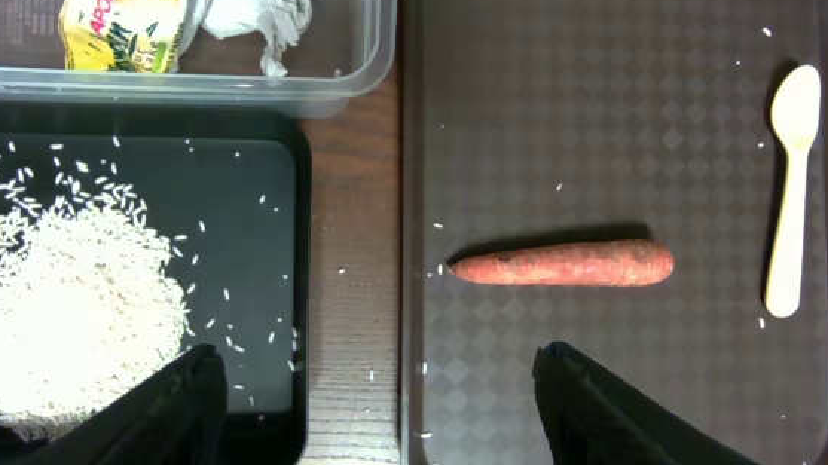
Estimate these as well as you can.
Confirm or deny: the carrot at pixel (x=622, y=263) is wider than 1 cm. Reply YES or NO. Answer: YES.
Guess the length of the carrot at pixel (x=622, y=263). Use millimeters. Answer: Approx. 125 mm.
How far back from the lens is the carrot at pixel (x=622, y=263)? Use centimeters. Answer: Approx. 27.2 cm.
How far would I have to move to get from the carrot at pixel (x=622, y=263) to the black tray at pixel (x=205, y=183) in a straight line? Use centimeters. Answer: Approx. 24.0 cm.
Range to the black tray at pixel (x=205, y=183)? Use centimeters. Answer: Approx. 27.3 cm.
